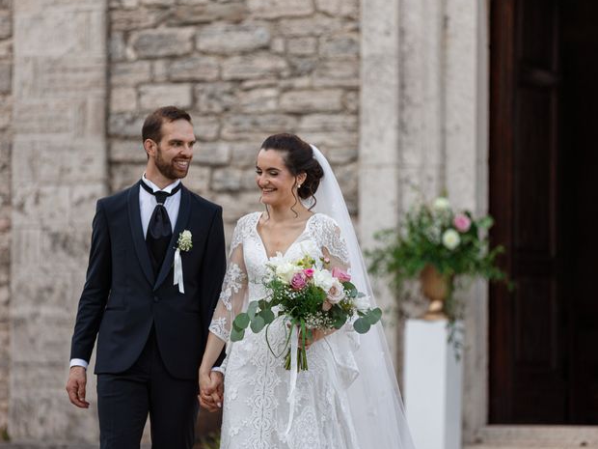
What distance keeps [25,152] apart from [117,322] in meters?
5.55

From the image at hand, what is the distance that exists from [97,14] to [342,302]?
575 centimetres

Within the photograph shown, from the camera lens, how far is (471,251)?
10951 mm

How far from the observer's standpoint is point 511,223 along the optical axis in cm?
1194

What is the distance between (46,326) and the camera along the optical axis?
12.1m

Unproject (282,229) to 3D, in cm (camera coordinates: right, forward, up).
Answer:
(-7, 723, -2)

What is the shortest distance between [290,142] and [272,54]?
4.58 meters

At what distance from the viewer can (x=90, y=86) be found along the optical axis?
1217 centimetres

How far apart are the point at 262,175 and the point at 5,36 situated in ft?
19.2

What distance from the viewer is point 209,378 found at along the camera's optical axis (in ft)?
22.9

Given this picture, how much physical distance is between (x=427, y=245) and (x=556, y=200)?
1.98 meters

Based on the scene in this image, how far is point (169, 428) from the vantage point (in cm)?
688

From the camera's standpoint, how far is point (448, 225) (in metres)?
11.0

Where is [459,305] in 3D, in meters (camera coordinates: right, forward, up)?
(1.02, 11.32, -0.51)

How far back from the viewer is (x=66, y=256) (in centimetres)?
1209

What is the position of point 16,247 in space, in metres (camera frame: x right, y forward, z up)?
(-1.92, 12.20, -0.16)

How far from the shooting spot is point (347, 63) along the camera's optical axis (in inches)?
453

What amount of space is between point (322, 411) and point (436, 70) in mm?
4769
